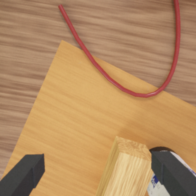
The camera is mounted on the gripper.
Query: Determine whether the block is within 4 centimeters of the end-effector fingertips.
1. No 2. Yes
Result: 1
